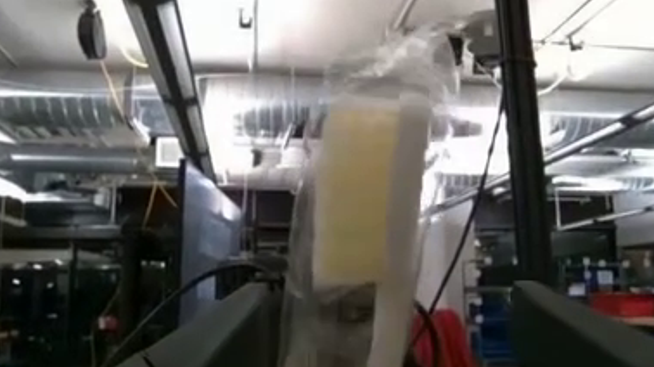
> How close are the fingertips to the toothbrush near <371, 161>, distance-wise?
33 mm
